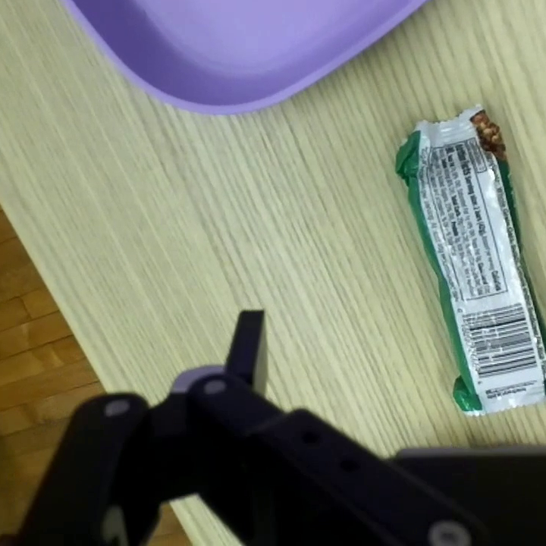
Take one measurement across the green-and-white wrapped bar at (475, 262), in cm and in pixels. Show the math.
Physical size: about 13.1 cm
Opposite edges: (438, 121), (514, 407)
Size in pixels = sqrt((514 - 438)^2 + (407 - 121)^2) = 296 px
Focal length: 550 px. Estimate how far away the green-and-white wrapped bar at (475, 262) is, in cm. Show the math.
Depth = focal length * physical size / size in pixels = 550 * 13.1 / 296 = 24.3 cm
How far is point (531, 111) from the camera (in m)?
0.231
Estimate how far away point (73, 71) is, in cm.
26.1
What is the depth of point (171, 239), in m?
0.278
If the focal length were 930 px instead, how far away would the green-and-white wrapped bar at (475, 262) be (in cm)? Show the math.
Depth = focal length * physical size / size in pixels = 930 * 13.1 / 296 = 41.2 cm
